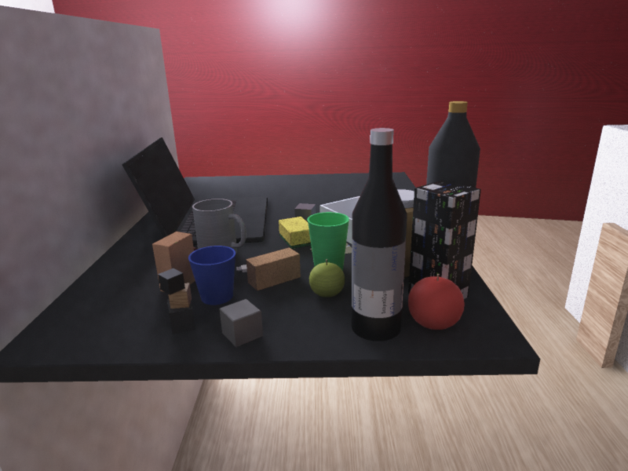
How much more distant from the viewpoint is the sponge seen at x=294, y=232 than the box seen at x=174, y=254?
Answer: 18.3 centimeters.
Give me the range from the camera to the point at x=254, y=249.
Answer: 99.1 centimeters.
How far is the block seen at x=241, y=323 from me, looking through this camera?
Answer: 65.2 centimeters.
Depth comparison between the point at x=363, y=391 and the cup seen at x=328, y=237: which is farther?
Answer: The point at x=363, y=391.
